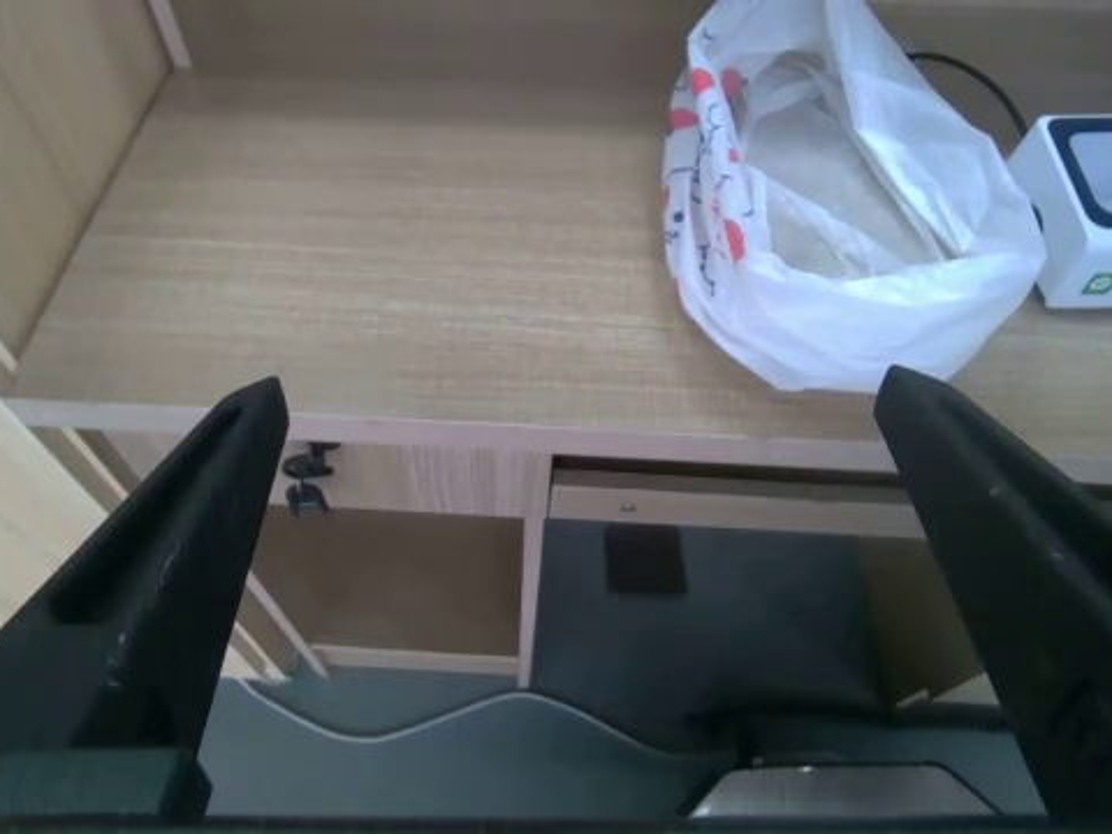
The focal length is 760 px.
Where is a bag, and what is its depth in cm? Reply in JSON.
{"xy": [837, 198], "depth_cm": 50.7}
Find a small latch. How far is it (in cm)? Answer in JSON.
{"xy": [306, 473], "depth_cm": 45.7}
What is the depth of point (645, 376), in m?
0.429
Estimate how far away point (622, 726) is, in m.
0.977
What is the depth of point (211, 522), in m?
0.099
